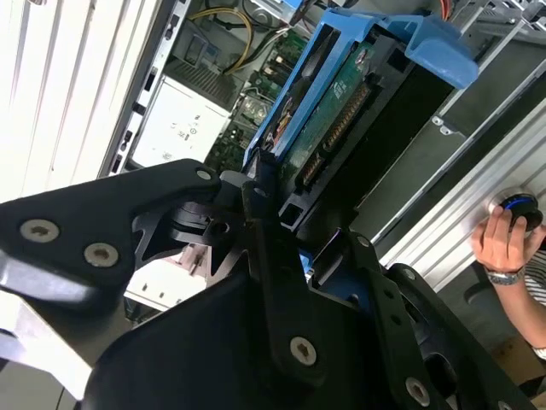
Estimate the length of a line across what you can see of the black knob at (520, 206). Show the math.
Real size ≈ 6.1 cm
Opposite edges: (513, 195), (534, 227)
Size in the image = √((534 − 513)² + (227 − 195)²) = 38 px
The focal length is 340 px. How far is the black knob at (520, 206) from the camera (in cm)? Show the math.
Distance from the camera = focal length × real size ÷ size in the image = 340 × 6.1 ÷ 38 = 54.6 cm
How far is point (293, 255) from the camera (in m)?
0.09
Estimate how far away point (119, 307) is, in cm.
6.8
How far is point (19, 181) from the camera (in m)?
0.61
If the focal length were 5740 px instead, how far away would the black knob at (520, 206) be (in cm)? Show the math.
Distance from the camera = focal length × real size ÷ size in the image = 5740 × 6.1 ÷ 38 = 921.4 cm
